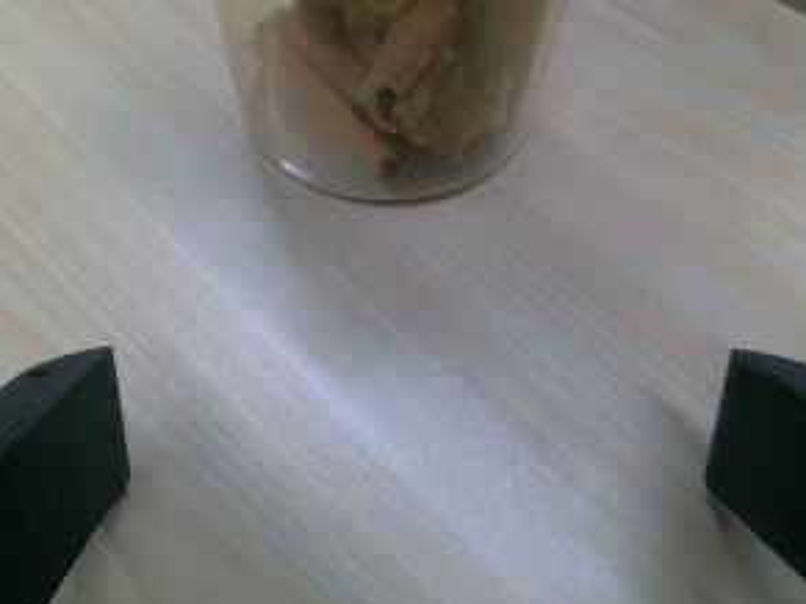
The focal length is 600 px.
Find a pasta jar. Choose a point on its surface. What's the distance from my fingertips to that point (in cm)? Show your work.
Where the fingertips would meet: pixel (409, 367), depth ~ 11.2 cm
Pasta jar: pixel (386, 84), depth ~ 9.9 cm
Ahead = object depth - fingertip depth = 9.9 - 11.2 = -1.3 cm
Right of the fingertips ~ -0.5 cm
Down from the fingertips ~ -4.7 cm
Straight-line distance = sqrt(ahead**2 + right**2 + down**2) = sqrt((-1.3)**2 + (-0.5)**2 + (-4.7)**2) = 4.9 cm
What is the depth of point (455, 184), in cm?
11.9
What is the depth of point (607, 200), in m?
0.122
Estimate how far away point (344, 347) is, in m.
0.107
